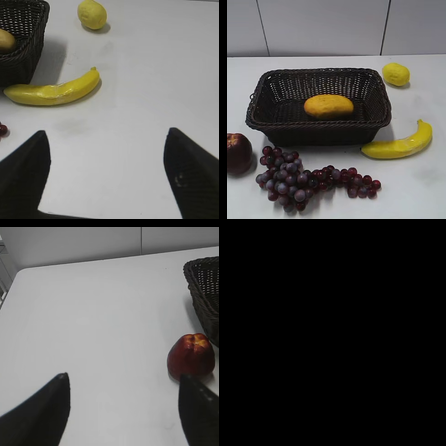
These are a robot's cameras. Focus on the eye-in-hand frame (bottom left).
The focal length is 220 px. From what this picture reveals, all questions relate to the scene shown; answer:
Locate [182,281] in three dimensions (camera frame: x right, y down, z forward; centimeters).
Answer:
(18.9, -14.3, 57.2)

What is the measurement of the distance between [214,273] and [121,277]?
243 millimetres

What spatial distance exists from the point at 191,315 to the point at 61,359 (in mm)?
296

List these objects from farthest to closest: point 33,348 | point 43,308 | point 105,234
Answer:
point 105,234 > point 43,308 > point 33,348

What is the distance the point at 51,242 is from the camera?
0.66m

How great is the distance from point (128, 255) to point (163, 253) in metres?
0.10

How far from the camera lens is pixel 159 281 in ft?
1.92

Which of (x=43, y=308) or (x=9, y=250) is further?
(x=9, y=250)

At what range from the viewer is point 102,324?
0.50 m

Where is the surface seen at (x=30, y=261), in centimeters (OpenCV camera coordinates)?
(-24.1, -23.2, 69.8)

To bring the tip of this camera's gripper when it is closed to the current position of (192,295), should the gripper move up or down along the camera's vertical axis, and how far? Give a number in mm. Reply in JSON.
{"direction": "up", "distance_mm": 114}

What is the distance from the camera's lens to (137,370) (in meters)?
0.41

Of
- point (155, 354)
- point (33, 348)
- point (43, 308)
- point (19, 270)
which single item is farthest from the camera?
point (19, 270)

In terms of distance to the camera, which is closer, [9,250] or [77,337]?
[77,337]

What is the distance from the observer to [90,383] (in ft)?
1.34

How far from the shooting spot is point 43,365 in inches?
17.65

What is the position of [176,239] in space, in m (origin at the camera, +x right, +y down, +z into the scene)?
(0.202, -0.292, 0.665)

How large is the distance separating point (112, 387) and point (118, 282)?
1.026 ft

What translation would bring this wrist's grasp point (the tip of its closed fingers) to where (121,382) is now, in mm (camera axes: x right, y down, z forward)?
(13, 54, 280)

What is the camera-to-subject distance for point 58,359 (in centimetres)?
45.3

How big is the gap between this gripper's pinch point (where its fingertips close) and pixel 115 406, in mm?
267

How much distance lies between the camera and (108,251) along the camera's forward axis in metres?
0.68

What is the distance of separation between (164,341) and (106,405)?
0.17 metres

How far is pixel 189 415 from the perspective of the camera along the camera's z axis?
103 millimetres

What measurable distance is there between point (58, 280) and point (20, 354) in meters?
0.26

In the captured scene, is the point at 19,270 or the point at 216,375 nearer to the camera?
the point at 216,375

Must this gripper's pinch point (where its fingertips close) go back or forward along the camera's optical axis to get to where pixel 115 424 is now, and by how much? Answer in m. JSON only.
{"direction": "forward", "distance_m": 0.234}
